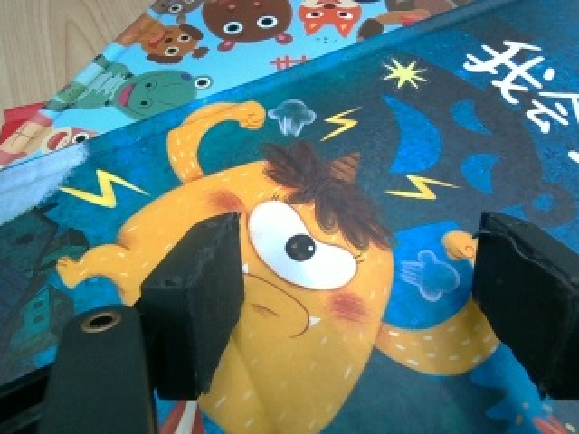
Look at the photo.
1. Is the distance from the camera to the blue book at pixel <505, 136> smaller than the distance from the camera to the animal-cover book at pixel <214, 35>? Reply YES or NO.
YES
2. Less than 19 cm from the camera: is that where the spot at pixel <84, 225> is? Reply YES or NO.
YES
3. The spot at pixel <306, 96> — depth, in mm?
I'd estimate 144 mm.
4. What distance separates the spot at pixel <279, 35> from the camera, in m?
Looks like 0.178 m.
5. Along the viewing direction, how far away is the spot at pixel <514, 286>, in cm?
7.2 cm, roughly.
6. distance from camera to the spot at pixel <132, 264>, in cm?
I'd estimate 11.5 cm.
